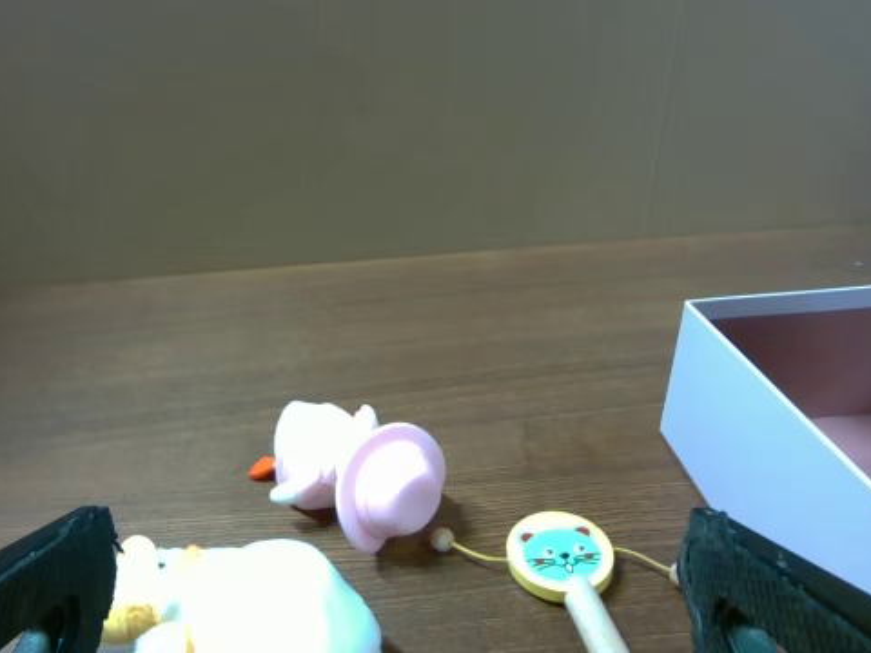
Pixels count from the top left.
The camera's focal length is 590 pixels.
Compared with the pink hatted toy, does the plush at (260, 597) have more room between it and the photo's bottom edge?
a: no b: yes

a

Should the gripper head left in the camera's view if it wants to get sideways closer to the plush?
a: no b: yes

b

